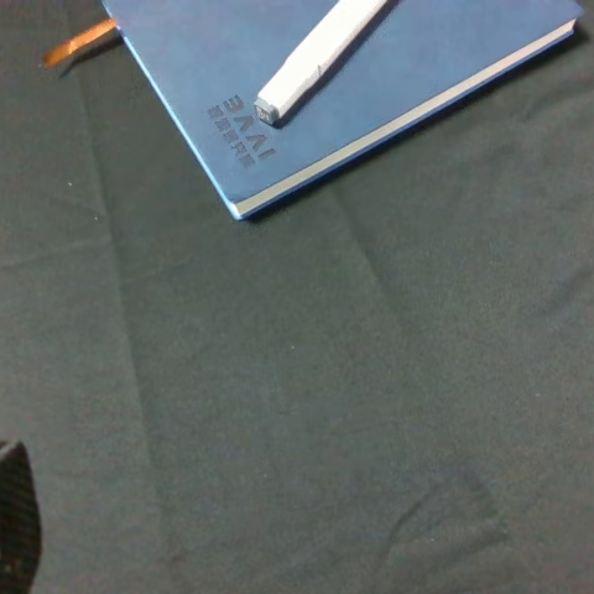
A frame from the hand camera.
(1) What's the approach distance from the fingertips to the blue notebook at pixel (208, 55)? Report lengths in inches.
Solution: 12.0 inches from the fingertips.
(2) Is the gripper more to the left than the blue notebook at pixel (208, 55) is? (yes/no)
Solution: no
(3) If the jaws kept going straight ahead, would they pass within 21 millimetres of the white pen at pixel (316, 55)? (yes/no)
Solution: no
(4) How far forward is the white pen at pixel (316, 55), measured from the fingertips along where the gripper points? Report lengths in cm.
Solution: I'd say 28.7 centimetres.
